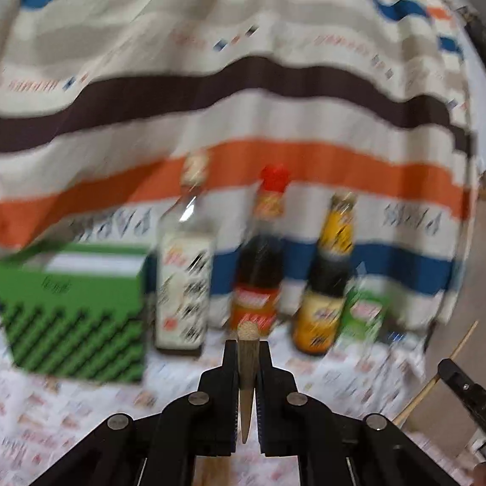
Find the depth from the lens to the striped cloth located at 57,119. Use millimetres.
199 mm
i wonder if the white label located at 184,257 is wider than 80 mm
no
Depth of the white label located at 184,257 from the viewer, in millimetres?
283 mm
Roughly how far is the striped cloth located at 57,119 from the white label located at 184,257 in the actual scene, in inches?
9.2 in
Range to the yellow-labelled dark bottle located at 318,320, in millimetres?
353 mm
